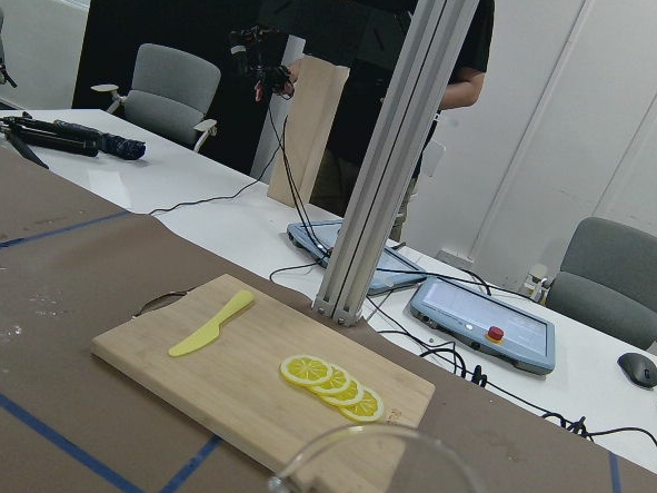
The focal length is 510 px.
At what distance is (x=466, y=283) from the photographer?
125.5cm

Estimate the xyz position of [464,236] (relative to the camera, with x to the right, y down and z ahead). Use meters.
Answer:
(0.685, -0.051, 2.594)

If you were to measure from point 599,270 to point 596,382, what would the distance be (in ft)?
3.71

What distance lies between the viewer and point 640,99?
2.14m

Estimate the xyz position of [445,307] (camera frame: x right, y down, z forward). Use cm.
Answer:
(24.4, 12.8, 107.2)

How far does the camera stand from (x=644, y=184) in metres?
2.23

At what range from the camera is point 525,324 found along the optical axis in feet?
3.64

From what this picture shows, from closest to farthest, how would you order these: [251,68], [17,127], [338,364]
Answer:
[338,364]
[17,127]
[251,68]

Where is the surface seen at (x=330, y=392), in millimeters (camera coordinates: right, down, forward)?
(2, 157, 555)

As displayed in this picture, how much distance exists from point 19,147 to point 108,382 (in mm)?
888

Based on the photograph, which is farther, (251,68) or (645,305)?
(645,305)

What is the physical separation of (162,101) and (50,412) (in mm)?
2458

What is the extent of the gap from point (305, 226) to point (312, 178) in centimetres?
31.7

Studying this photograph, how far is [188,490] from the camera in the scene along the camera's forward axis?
0.43m

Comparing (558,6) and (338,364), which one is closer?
(338,364)

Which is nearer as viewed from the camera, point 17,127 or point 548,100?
point 17,127

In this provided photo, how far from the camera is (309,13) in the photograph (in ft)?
4.17

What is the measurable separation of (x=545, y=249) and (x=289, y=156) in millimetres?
1588

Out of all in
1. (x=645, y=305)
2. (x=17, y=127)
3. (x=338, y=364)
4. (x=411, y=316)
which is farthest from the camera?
(x=645, y=305)

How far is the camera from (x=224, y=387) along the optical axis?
52.7 cm

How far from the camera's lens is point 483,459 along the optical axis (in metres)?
0.57

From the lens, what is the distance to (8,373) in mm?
484

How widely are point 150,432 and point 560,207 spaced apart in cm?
230.8
